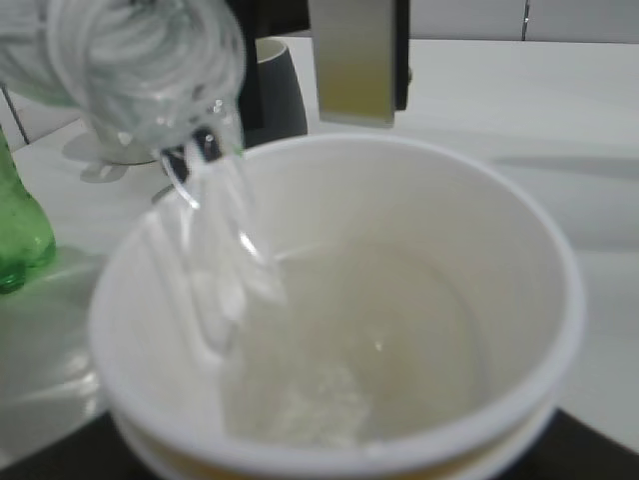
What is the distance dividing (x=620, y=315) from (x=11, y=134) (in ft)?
1.588

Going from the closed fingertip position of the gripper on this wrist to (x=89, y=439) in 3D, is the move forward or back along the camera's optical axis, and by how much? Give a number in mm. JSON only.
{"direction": "back", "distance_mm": 49}

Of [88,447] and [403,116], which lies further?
[403,116]

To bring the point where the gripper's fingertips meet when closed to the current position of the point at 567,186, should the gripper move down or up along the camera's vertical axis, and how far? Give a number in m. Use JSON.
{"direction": "up", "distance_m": 0.059}

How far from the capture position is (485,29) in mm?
595

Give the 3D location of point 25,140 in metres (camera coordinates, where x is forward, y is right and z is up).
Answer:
(0.458, -0.271, 0.076)

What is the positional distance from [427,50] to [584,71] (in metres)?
0.174

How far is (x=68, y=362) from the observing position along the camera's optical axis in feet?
0.751

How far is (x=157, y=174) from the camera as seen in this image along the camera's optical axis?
0.383 m

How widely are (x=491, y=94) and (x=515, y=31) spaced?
181mm

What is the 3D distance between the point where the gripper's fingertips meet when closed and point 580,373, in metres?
0.136

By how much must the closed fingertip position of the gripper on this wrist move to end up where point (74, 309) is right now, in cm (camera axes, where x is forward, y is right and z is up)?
(14.0, -13.2, -1.0)

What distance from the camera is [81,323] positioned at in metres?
0.251

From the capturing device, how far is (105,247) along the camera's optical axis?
0.306 meters

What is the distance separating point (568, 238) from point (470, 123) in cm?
16.1

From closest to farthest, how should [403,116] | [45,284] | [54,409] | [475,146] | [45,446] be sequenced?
[45,446], [54,409], [45,284], [475,146], [403,116]

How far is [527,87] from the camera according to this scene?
1.510 feet

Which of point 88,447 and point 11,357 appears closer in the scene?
point 88,447

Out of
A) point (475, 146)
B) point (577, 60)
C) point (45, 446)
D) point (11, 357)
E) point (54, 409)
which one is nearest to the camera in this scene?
point (45, 446)

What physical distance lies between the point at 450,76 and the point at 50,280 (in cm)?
40.5

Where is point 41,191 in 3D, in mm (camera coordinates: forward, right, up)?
(376, -211, 24)

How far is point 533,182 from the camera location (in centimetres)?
32.5

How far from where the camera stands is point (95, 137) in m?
0.404

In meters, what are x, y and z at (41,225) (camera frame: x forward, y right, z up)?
(0.283, -0.159, -0.001)

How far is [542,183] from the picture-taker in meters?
0.323

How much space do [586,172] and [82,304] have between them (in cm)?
32.0

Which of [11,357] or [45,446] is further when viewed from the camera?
[11,357]
